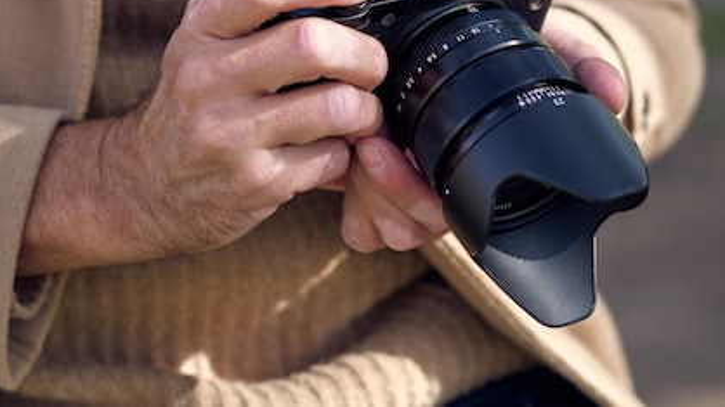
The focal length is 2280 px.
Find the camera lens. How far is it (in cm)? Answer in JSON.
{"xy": [472, 94], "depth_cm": 78.7}
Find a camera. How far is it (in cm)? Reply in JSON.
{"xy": [489, 87], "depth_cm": 78.7}
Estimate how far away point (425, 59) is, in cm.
80.6
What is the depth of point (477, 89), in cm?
78.8
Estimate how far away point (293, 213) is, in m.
0.909
